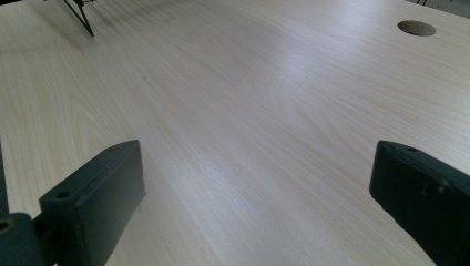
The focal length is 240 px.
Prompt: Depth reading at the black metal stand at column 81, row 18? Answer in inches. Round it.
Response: 15 inches

